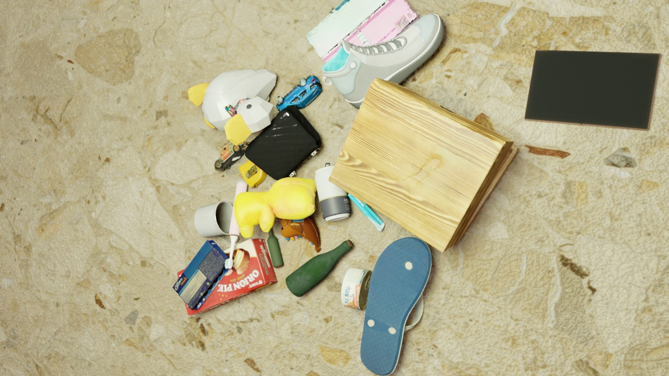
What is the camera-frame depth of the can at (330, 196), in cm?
106.2
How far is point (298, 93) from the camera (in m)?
1.10
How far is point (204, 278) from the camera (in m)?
1.11
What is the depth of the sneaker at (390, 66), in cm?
98.9
